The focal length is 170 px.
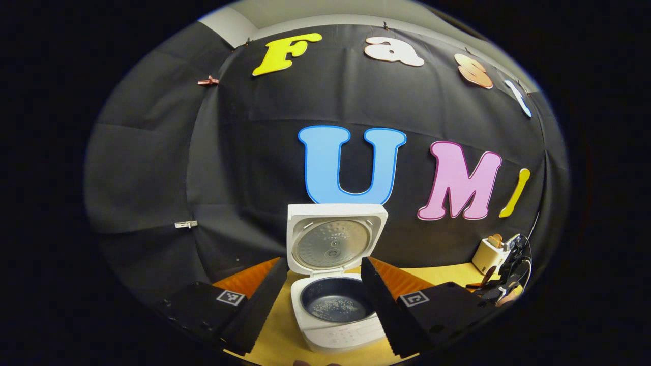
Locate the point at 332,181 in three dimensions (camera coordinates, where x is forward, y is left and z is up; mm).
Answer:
(499, -24, 17)

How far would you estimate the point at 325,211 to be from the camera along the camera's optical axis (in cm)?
32.1

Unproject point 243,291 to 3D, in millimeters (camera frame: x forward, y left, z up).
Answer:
(76, 54, -78)

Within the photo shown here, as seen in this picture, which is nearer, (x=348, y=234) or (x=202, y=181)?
(x=348, y=234)

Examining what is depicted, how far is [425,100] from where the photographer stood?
37.5 centimetres

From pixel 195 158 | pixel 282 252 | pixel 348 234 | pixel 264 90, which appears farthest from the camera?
pixel 282 252

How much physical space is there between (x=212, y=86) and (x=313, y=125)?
23.65 inches

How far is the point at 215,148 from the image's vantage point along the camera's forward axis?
0.552 metres

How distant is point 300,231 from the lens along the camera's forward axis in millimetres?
322

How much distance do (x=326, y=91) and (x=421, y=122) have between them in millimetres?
318

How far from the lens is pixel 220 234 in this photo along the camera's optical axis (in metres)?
0.591

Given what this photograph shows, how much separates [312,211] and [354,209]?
3.67 inches

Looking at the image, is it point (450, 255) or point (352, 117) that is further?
point (450, 255)

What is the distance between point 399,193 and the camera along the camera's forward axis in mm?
470

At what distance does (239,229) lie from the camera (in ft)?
2.084

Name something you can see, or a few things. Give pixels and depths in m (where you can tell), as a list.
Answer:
- cooker (335, 310)
- lid (332, 238): 0.359 m

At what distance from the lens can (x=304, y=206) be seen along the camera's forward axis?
0.326 meters

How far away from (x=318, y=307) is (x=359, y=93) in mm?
735
